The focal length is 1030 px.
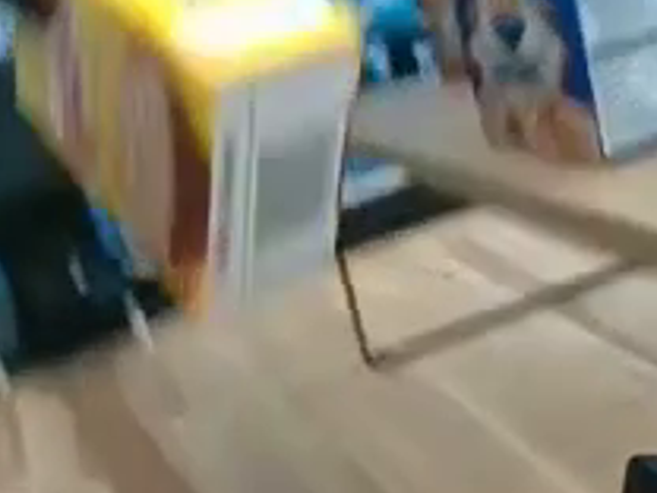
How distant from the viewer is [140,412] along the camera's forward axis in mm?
606

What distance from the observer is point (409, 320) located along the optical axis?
63.7cm

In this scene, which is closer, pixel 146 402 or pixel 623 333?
pixel 623 333

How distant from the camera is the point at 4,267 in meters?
0.722

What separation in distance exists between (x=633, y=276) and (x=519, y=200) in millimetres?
311

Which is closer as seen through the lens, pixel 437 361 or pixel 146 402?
pixel 437 361

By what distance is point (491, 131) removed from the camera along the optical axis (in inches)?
15.10

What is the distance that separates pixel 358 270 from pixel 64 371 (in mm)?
223

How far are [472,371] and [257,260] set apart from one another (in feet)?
1.091

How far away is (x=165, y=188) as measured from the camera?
0.246m

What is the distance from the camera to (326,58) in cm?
23.0

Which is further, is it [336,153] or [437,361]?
[437,361]

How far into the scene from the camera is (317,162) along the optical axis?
240 mm

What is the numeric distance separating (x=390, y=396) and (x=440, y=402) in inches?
1.27

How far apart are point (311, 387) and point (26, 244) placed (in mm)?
260

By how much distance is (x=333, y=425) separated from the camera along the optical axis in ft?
1.755

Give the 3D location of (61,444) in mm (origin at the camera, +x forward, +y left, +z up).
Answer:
(591, 160, -118)

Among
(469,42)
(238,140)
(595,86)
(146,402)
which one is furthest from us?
(146,402)

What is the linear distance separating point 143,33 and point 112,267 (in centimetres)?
54.9

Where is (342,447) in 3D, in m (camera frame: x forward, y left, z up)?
(0.510, -0.006, -0.101)

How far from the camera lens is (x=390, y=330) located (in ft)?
2.078

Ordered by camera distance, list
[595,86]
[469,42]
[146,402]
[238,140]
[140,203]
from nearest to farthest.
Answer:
[238,140], [140,203], [595,86], [469,42], [146,402]

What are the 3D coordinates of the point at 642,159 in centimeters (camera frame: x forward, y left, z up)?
(33.1, -9.5, 2.6)
